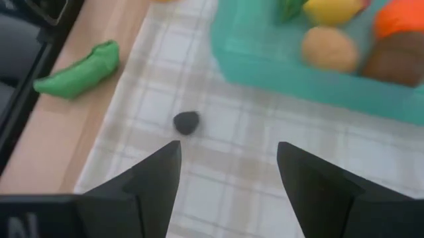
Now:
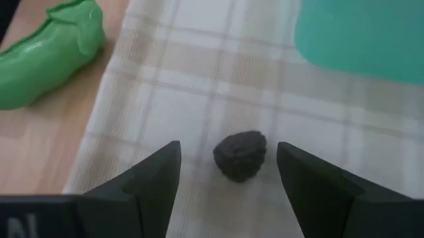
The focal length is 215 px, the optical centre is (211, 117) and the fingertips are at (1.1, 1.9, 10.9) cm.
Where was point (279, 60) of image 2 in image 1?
[211, 78]
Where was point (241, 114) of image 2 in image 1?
[189, 105]
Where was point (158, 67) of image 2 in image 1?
[148, 79]
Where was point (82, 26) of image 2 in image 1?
[109, 56]
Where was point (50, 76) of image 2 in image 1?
[89, 81]
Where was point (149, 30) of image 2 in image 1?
[144, 59]
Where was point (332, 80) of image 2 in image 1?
[237, 89]
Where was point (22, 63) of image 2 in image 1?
[76, 73]
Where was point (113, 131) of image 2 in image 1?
[122, 111]
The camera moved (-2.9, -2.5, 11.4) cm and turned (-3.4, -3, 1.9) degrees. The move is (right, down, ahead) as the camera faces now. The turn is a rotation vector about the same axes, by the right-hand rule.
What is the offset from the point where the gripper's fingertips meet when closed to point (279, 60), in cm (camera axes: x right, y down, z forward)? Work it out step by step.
Same point in image 1: (211, 78)
Lens distortion: small
Corrected for the turn = (211, 78) rotated by (3.4, 3, -1.9) degrees = (221, 64)
Shift in x = 221 - 279 = -58 px
Pixels from centre = 221 - 211 = 10 px
Depth = (focal length · move right - pixels from centre · move ahead) / shift = (215 · (-2.9) - 10 · 11.4) / (-58) = (-623.5 - 114) / (-58) = -737.5 / (-58) = 12.7 cm
Right of the camera = (x - centre x) · depth / focal length = (279 - 211) · 12.7 / 215 = 4.0 cm
Down from the camera = (y - centre y) · depth / focal length = (60 - 117) · 12.7 / 215 = -3.4 cm
Offset = (right, down, depth) - fingertips = (4.0, -3.4, 12.7) - (1.1, 1.9, 10.9) = (2.9, -5.3, 1.8) cm
Between the fingers? no
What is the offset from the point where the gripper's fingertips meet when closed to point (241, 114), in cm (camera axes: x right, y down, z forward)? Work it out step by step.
Same point in image 1: (189, 105)
Lens distortion: small
Corrected for the turn = (189, 105) rotated by (3.4, 3, -1.9) degrees = (200, 93)
Shift in x = 200 - 241 = -41 px
Pixels from centre = 200 - 211 = -11 px
Depth = (focal length · move right - pixels from centre · move ahead) / shift = (215 · (-2.9) - (-11) · 11.4) / (-41) = (-623.5 - (-125.4)) / (-41) = -498.1 / (-41) = 12.1 cm
Right of the camera = (x - centre x) · depth / focal length = (241 - 211) · 12.1 / 215 = 1.7 cm
Down from the camera = (y - centre y) · depth / focal length = (114 - 117) · 12.1 / 215 = -0.2 cm
Offset = (right, down, depth) - fingertips = (1.7, -0.2, 12.1) - (1.1, 1.9, 10.9) = (0.6, -2.1, 1.2) cm
Between the fingers? no
